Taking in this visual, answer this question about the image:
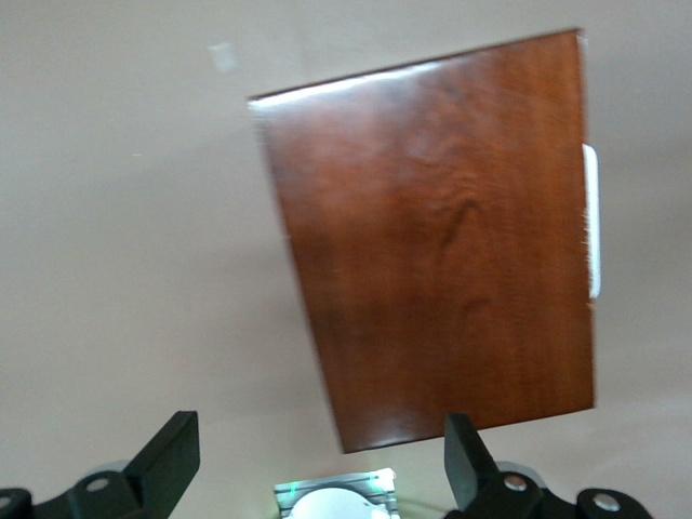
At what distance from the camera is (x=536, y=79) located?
1.050 feet

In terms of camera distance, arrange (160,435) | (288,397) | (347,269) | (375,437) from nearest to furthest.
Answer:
(160,435) → (347,269) → (375,437) → (288,397)

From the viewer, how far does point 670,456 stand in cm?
68.1

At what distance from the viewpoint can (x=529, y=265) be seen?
36.4 cm

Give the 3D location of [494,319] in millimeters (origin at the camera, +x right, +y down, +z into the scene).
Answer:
(132, 50, 379)

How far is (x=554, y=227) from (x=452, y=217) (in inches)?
3.46

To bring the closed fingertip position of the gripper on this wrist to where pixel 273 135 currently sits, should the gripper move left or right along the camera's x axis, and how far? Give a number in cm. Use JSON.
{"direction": "left", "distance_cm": 5.0}

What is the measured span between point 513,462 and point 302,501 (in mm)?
352

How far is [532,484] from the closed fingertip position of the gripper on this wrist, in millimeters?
83

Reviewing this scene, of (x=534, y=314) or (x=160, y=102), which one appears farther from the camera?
(x=160, y=102)

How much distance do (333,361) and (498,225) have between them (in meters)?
0.191

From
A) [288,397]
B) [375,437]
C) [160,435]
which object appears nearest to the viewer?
[160,435]

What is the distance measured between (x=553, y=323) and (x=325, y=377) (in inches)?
8.47

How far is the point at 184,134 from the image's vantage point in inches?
20.59

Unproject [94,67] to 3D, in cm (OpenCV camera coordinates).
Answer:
(-30.6, -23.6, 49.8)

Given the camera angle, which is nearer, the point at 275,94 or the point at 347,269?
the point at 275,94

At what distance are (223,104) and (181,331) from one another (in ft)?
1.045

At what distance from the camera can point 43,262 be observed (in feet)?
1.865

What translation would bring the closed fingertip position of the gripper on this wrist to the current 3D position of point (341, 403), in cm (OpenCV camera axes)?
(0.2, 7.2, 23.9)

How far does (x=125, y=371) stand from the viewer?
61.9 centimetres

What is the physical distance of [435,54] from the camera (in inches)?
19.81

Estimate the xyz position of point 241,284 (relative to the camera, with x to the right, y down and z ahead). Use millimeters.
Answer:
(-150, 29, 582)

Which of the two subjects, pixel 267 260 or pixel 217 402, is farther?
pixel 217 402

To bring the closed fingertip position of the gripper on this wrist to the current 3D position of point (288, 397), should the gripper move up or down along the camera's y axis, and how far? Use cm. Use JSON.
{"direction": "down", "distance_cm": 14.0}

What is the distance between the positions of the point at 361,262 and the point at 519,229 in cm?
13.7

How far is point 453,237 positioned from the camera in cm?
35.5

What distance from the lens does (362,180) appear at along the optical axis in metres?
0.341
